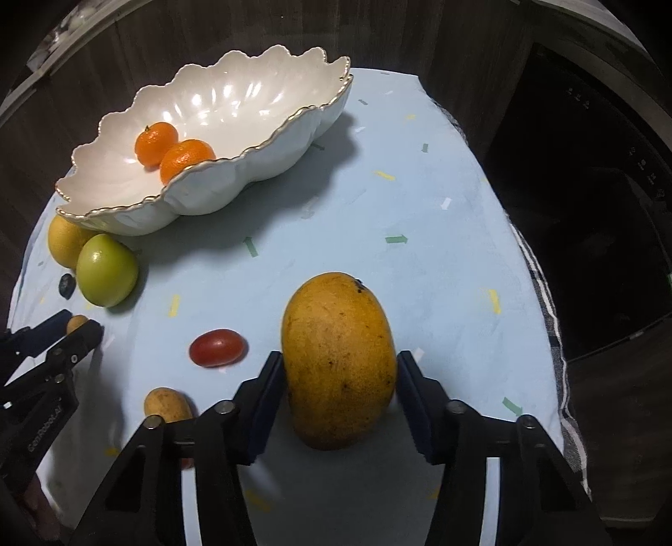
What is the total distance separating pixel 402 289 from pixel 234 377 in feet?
0.333

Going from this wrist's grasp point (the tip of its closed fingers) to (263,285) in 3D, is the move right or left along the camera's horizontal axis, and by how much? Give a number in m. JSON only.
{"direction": "left", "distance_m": 0.045}

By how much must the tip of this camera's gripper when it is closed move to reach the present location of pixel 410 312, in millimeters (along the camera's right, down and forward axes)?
(37, -25, 6)

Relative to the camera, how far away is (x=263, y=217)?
16.2 centimetres

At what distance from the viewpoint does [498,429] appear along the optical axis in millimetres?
61

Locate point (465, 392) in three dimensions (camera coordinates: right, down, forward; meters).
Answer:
(0.065, 0.053, 0.116)

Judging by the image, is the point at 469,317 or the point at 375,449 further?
the point at 469,317

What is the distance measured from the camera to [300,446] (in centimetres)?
10.5

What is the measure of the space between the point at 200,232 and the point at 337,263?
0.098m

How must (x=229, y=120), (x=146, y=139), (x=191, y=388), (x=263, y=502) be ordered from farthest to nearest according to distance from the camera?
(x=229, y=120), (x=146, y=139), (x=191, y=388), (x=263, y=502)

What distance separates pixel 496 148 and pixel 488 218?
0.598 m

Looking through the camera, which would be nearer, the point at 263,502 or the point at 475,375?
the point at 263,502

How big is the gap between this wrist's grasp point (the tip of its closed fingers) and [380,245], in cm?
7.2

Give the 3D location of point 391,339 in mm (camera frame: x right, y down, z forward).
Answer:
(21, 21, 105)

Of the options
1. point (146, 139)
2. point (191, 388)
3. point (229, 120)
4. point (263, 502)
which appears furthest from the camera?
point (229, 120)

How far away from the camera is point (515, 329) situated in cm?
12.8

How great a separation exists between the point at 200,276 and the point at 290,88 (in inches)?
8.54

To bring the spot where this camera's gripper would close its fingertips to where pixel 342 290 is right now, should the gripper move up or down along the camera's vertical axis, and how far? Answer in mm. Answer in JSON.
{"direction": "up", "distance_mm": 36}

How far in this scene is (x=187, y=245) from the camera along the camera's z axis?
0.152 meters

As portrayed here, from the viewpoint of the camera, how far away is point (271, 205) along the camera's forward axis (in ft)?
0.547

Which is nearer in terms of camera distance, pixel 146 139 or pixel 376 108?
pixel 146 139

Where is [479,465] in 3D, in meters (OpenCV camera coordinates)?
(0.035, 0.044, 0.047)

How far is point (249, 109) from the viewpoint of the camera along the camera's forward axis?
223mm

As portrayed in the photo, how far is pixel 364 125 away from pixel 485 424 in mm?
253

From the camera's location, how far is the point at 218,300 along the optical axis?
0.447 ft

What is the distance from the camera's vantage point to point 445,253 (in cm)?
15.0

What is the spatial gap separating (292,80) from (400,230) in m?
0.212
